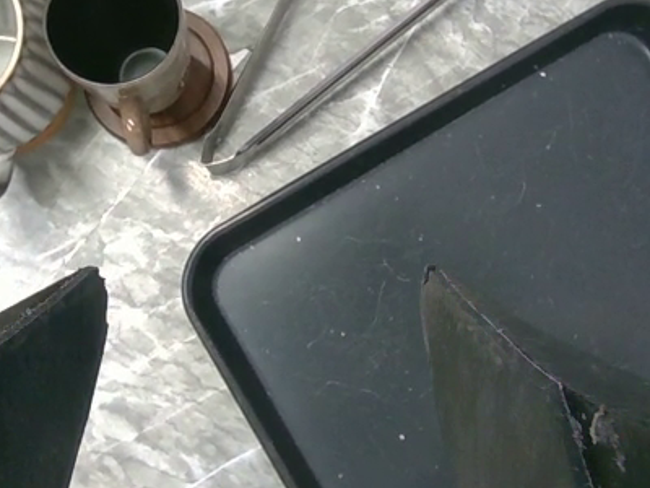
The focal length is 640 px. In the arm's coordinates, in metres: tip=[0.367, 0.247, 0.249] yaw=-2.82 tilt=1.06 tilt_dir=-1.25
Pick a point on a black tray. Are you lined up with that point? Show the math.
Black tray: pixel (595, 183)
Going straight down, the gripper lands at: (277, 309)
Gap right in the image ~ 0.194 m
Gap up in the image ~ 0.077 m
Image right, in the arm's axes = (cos(yaw), sin(yaw)) = (cos(-2.82), sin(-2.82)) = (-0.949, -0.316)
Image up, in the arm's axes = (-sin(yaw), cos(yaw)) = (0.316, -0.949)
Move = gap right * image right + gap up * image up = 0.194 * (-0.949, -0.316) + 0.077 * (0.316, -0.949) = (-0.160, -0.134) m
Goal = tip + move = (0.367, 0.247) + (-0.160, -0.134) = (0.207, 0.113) m
Distance to move = sqrt((-0.160)**2 + (-0.134)**2) = 0.209 m
Lined up (within 0.02 m)? 0.209 >= 0.02, so no
